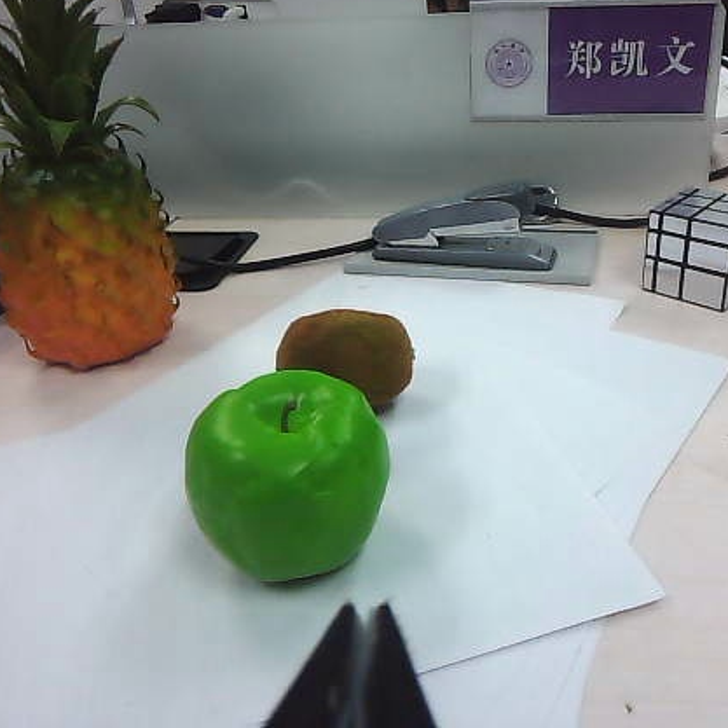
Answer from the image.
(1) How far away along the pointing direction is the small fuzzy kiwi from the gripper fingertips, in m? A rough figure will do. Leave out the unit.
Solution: 0.26
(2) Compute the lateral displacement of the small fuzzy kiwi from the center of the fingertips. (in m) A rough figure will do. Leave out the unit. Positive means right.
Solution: -0.04
